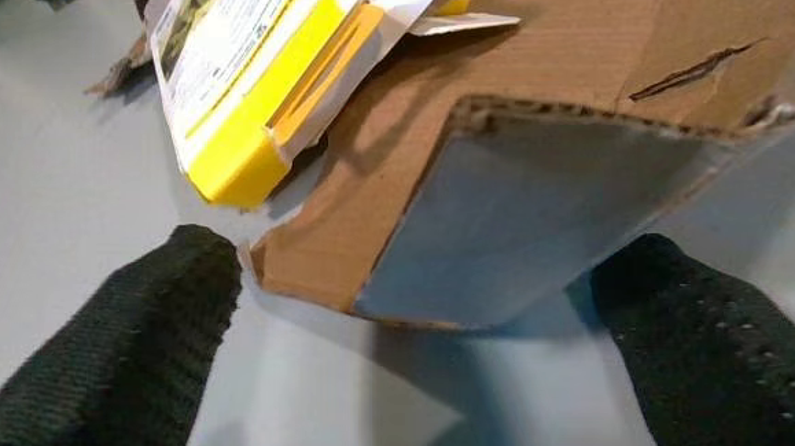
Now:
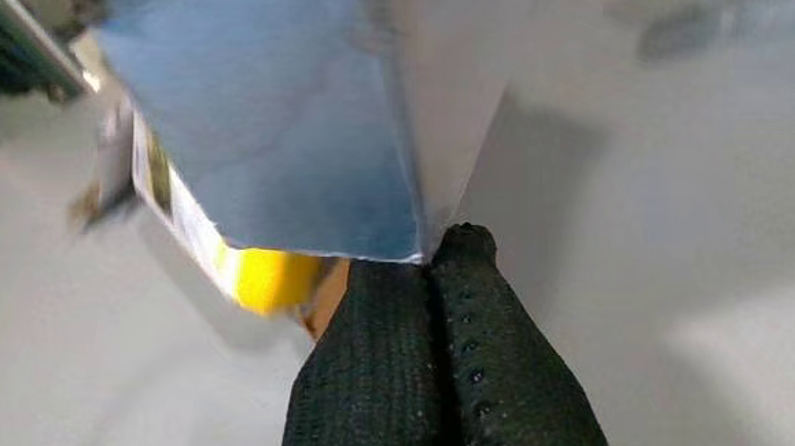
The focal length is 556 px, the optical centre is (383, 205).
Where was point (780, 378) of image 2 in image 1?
out of view
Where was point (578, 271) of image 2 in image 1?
hidden
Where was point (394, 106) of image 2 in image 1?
moved
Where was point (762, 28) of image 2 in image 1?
out of view
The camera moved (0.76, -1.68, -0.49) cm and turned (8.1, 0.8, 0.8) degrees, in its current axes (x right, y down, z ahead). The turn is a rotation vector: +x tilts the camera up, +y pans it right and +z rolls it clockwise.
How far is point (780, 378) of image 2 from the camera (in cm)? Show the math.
Match in image 1: out of view, so can't triangulate
Estimated depth ≈ 9.7 cm
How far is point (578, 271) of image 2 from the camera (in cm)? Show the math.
Match in image 1: hidden, so can't triangulate
Estimated depth ≈ 13.2 cm
